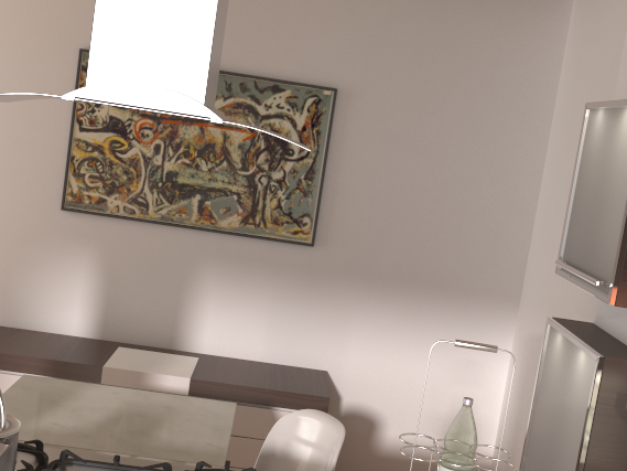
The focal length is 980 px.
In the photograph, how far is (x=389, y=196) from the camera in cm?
496

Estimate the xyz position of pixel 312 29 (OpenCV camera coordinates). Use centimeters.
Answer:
(0, -102, 486)

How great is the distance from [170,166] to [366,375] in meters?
1.47

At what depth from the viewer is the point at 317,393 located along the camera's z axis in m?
4.57

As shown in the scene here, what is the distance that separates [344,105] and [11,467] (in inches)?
122

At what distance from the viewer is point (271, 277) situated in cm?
500

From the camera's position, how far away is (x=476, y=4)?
486 cm

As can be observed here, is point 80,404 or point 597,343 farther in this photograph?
point 80,404

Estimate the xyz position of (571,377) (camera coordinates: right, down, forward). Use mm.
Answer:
(812, 448, 3048)

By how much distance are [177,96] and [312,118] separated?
288 cm

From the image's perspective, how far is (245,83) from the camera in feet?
16.0

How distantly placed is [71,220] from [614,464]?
3068 mm

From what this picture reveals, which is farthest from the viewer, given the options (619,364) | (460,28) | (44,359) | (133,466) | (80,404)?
(460,28)

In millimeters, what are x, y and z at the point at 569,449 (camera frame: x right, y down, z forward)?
(785, 656, 2966)

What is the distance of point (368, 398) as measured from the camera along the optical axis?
508 centimetres

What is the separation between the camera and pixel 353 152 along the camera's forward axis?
4935mm

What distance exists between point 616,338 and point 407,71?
2.16m

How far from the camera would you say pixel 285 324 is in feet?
16.5

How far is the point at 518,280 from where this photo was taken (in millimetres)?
5021

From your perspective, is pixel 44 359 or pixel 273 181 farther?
pixel 273 181

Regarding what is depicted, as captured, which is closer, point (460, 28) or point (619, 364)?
point (619, 364)

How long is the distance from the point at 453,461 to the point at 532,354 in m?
2.40

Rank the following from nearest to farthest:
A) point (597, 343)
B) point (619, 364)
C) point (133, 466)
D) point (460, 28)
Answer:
point (133, 466)
point (619, 364)
point (597, 343)
point (460, 28)
